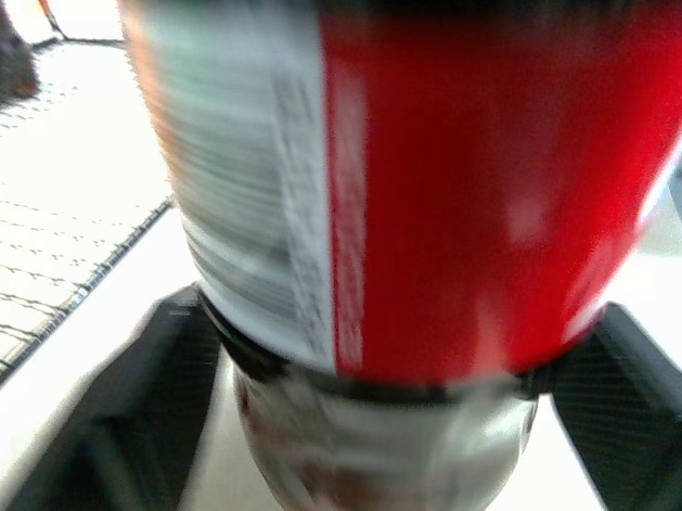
In the real scene, the point at column 73, row 193 and the cola bottle at column 426, row 191 are separated by 24.4 cm, point to point.
In this photo, of the point at column 206, row 367 and the cola bottle at column 426, row 191, the one closer to the camera is the cola bottle at column 426, row 191.
Of the point at column 73, row 193 and the point at column 264, row 103, the one farther from the camera is the point at column 73, row 193.
The point at column 183, row 350 and the point at column 590, row 455 sit about 7.0 cm from each other.
Looking at the point at column 183, row 350 and the point at column 473, row 67, the camera sits closer to the point at column 473, row 67.
Measured from the camera, the point at column 310, row 219 is 4.8 cm away.
The image puts the point at column 590, row 455 at a depth of 7.1 cm.
